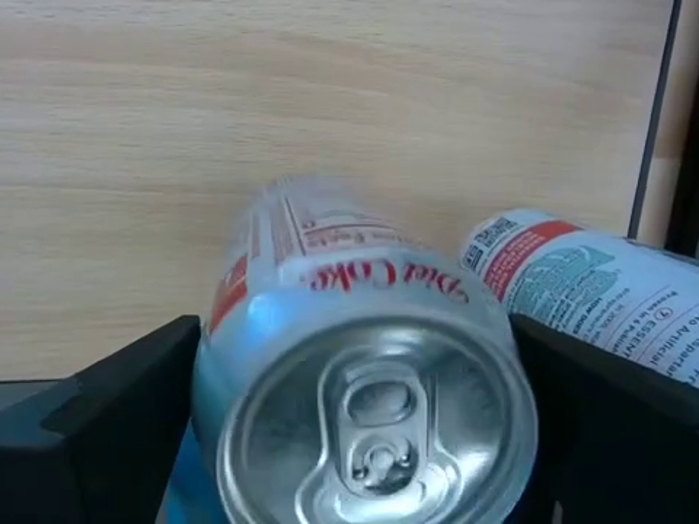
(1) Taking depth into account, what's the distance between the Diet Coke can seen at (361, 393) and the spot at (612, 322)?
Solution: Close to 8.0 cm.
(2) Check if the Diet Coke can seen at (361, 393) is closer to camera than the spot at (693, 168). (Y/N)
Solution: Y
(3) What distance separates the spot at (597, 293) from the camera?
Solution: 13.5 cm from the camera.
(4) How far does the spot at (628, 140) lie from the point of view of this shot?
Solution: Maybe 21.9 cm.
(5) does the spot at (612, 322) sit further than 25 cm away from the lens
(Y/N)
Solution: N
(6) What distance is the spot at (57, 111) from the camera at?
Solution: Around 16.8 cm.
